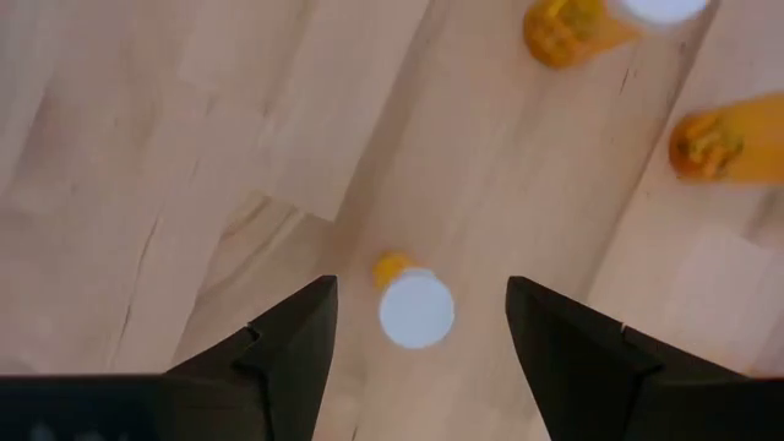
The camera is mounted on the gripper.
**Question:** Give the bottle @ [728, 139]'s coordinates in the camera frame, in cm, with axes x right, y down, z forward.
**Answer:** (15.7, -4.0, 18.2)

